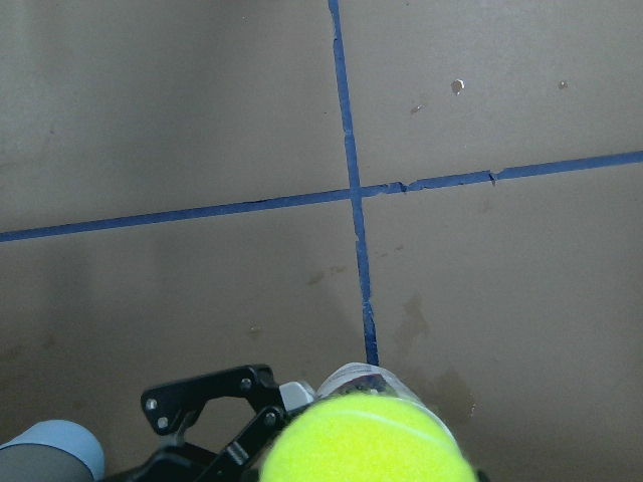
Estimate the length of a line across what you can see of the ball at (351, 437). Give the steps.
Physical span ≈ 6.4 cm
Edge pixels: (277, 437), (453, 437)
Span in the image = 453 - 277 = 176 px
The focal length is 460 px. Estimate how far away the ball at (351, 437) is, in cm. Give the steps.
Distance from the camera = focal length × physical span / span in the image = 460 × 6.4 / 176 = 16.7 cm
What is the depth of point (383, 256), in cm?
43.6
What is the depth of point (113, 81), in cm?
50.5
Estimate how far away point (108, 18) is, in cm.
51.8
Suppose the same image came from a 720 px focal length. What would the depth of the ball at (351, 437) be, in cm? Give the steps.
Distance from the camera = focal length × physical span / span in the image = 720 × 6.4 / 176 = 26.2 cm
